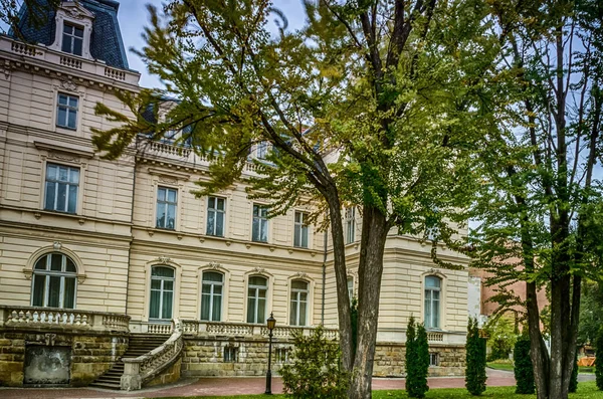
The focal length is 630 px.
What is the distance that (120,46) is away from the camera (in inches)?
1081

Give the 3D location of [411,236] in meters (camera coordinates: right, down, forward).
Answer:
(4.94, 1.67, 28.22)

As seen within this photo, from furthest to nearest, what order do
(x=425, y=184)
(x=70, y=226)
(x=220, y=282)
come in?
(x=220, y=282) > (x=70, y=226) > (x=425, y=184)

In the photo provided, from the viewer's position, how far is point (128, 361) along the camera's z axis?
19.8 metres

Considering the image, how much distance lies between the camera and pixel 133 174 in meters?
26.4

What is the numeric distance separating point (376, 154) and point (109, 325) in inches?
530

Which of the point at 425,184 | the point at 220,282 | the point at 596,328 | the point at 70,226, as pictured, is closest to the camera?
the point at 425,184

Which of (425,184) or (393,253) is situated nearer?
(425,184)

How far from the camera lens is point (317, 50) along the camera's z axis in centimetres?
1373

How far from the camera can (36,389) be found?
64.4 ft

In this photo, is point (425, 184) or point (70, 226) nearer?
point (425, 184)

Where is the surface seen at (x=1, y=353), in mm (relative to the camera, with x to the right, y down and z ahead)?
(-9330, 4782, 19547)

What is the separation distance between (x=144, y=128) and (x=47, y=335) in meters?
10.6

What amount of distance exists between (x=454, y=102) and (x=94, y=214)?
54.9ft

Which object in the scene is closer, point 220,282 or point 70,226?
point 70,226

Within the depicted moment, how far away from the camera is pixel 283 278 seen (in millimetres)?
30500

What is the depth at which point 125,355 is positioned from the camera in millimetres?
22344

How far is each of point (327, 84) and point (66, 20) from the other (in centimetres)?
1623

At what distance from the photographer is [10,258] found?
23.2 meters

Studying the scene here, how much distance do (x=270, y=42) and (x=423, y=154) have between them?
391 centimetres

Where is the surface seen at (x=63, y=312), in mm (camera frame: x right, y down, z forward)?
(-7936, 3758, 20984)

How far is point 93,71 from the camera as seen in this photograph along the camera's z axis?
25.4 m

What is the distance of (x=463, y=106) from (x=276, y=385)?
12501 millimetres
